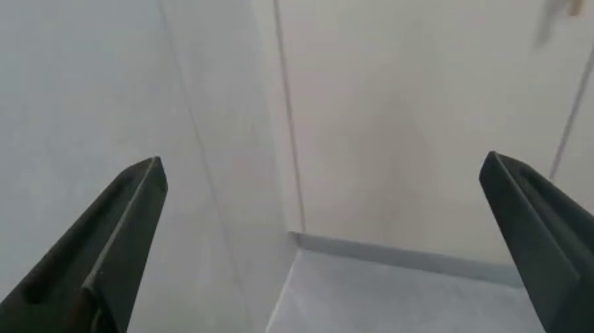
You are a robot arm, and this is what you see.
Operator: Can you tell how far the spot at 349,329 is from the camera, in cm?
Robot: Roughly 78.4 cm
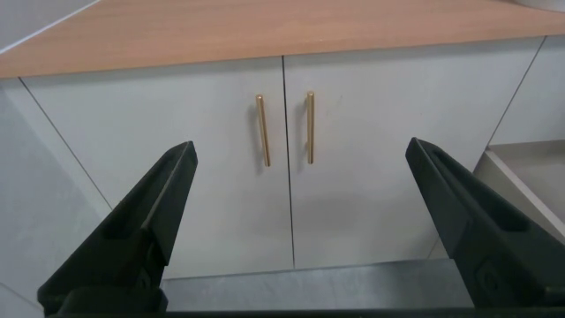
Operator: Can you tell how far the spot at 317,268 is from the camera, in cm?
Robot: Roughly 93.7 cm
